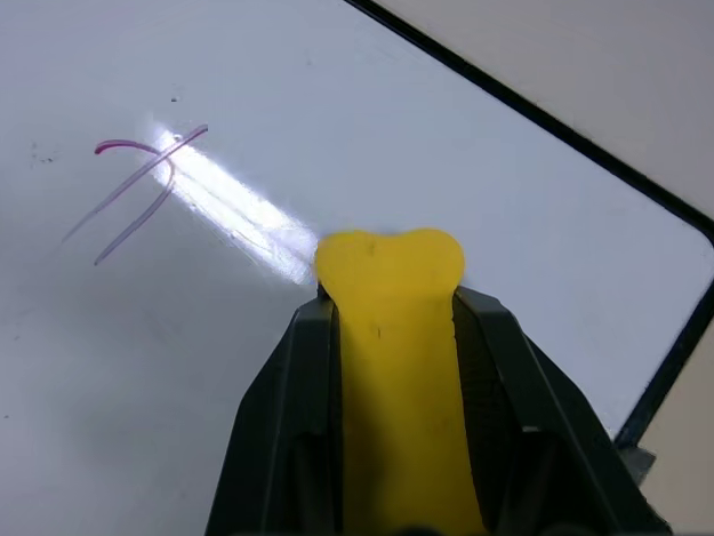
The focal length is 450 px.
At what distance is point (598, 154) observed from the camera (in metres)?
0.12

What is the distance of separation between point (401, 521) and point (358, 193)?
76 mm

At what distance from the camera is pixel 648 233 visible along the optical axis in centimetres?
11.7

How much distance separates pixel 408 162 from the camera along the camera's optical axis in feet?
0.40

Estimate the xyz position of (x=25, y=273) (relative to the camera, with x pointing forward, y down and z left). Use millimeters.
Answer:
(113, 1, 85)

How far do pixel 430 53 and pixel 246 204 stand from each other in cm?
6.8

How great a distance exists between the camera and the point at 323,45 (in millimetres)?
128

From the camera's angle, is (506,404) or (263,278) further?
(263,278)

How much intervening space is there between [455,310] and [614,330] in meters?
0.05

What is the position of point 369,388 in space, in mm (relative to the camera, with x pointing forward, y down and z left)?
(88, 23, -2)

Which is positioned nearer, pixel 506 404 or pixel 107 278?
pixel 506 404

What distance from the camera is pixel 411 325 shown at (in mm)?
94

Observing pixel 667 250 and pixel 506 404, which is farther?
pixel 667 250

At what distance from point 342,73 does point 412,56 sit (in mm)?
21

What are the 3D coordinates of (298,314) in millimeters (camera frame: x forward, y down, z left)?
(85, 9, 11)

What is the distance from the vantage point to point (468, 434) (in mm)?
82

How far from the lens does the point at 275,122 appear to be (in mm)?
123

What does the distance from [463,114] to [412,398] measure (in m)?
0.08

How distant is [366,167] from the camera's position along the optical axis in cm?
12.1

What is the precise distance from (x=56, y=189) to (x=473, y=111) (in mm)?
116

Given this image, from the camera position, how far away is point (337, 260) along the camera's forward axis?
9.9 cm
